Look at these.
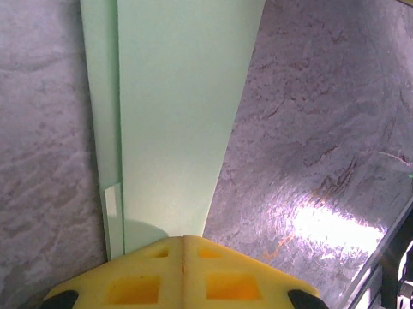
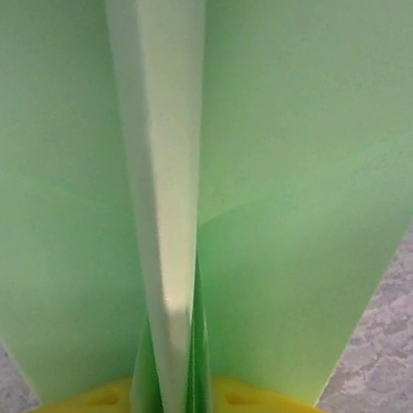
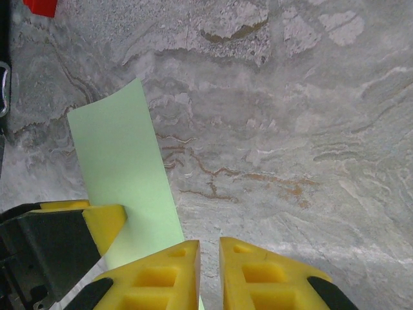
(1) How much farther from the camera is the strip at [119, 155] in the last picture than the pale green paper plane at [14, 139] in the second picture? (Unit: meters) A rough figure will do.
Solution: 0.13 meters
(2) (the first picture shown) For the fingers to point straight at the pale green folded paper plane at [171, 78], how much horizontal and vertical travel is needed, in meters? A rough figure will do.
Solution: Left 0.00 meters, then up 0.05 meters
